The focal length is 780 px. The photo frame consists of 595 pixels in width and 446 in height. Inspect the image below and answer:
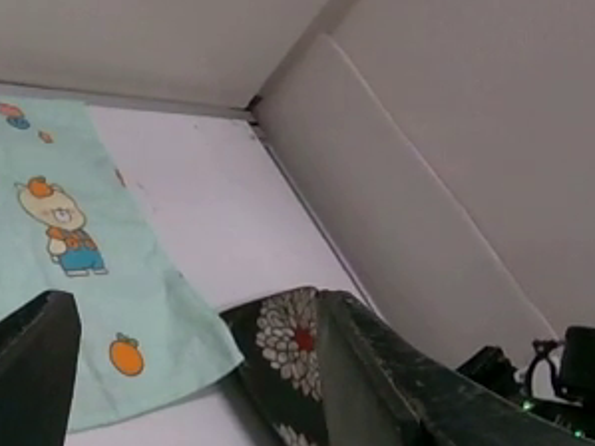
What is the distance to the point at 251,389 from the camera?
2.324ft

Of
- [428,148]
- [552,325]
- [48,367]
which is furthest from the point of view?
[428,148]

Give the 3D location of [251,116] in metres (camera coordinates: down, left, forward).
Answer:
(-0.152, 0.067, 1.113)

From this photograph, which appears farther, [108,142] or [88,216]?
[108,142]

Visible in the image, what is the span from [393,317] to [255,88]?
37.1 centimetres

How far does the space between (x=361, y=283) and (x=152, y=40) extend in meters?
0.40

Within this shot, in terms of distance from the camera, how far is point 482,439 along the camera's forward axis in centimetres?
7.8

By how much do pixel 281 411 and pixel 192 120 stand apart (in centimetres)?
41.5

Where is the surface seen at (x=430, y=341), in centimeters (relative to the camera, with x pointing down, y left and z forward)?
(14.7, -16.4, 98.9)

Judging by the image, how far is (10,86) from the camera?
792 millimetres

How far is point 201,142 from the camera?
3.145 feet

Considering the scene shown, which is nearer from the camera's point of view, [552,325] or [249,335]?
[249,335]

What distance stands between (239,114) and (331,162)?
14.7cm

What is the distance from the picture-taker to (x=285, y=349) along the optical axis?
79.0 cm

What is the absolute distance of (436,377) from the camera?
99 millimetres

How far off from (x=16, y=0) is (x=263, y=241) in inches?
14.78

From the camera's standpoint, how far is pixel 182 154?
911mm

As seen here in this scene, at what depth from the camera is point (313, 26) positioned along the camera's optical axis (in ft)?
3.50

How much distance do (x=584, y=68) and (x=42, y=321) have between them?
844mm

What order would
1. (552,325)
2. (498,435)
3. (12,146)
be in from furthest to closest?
(552,325) → (12,146) → (498,435)

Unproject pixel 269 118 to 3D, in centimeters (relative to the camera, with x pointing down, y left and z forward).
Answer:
(-15.1, 4.2, 113.0)

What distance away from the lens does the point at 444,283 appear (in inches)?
38.41

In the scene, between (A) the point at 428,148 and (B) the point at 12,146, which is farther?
(A) the point at 428,148
